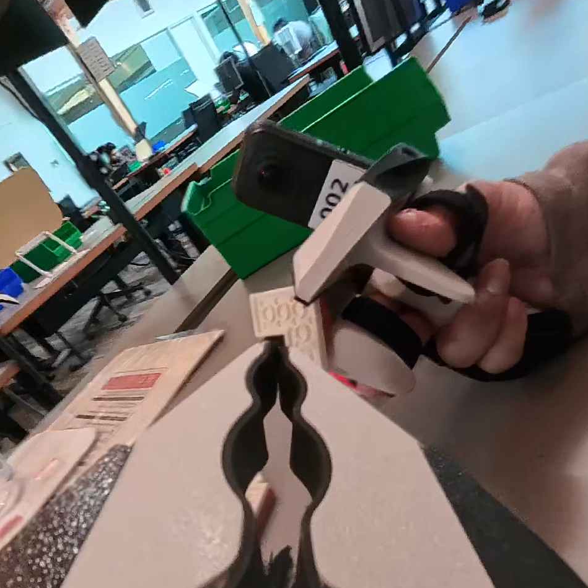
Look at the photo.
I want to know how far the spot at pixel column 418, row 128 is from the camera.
582 millimeters

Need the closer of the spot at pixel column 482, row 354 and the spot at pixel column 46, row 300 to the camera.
the spot at pixel column 482, row 354

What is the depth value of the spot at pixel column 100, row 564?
64 millimeters

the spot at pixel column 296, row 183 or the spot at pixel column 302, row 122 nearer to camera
the spot at pixel column 296, row 183

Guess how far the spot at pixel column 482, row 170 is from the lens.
511 millimeters

